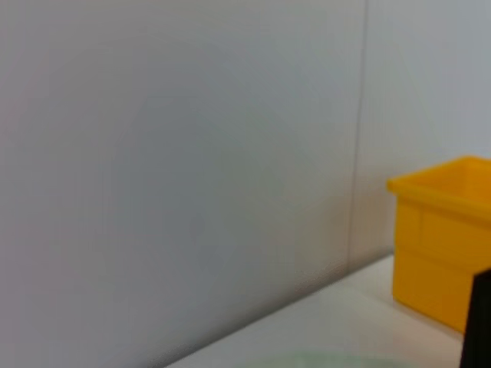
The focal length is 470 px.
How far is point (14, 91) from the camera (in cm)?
26.6
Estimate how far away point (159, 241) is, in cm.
35.2
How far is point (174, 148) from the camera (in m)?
0.340
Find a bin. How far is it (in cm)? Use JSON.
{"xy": [443, 199], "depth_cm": 37.5}
